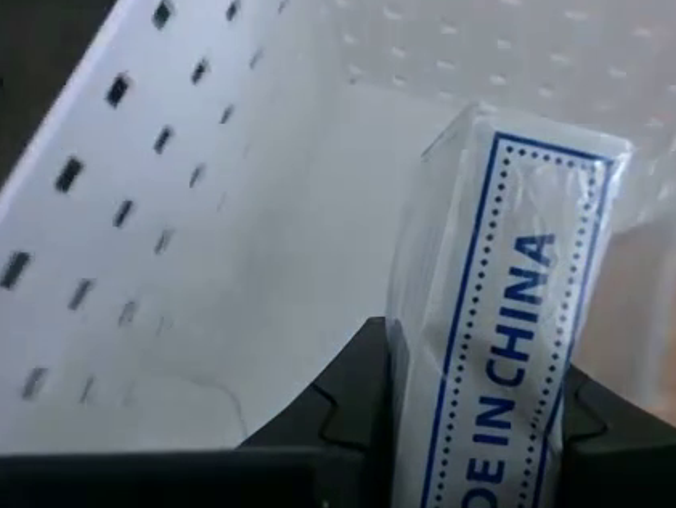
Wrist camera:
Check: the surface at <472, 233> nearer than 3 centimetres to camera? No
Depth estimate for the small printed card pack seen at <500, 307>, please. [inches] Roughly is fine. 2
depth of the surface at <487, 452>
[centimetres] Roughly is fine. 6
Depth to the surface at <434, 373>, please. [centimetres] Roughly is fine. 6
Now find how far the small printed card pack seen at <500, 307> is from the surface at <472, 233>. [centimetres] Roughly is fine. 1
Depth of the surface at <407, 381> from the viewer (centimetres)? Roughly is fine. 6
